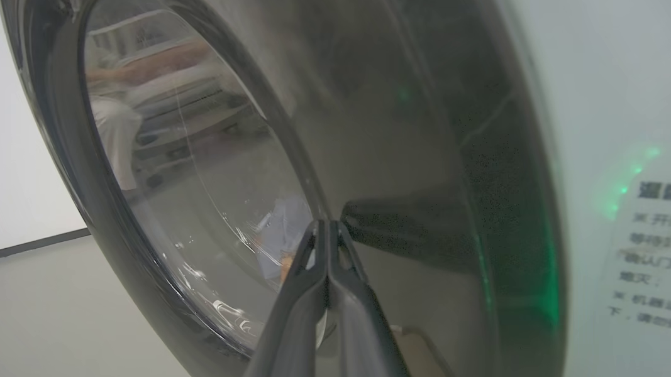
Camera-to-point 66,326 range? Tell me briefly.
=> About 0.84 m from the camera.
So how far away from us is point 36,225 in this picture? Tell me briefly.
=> Point 36,225 sits about 1.33 m away.
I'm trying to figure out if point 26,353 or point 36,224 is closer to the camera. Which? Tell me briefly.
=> Point 26,353 is nearer the lens.
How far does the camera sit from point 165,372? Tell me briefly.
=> Looks like 0.65 m.
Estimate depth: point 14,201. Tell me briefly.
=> It's 1.27 m away.
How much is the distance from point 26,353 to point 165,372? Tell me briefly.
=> Roughly 0.48 m.
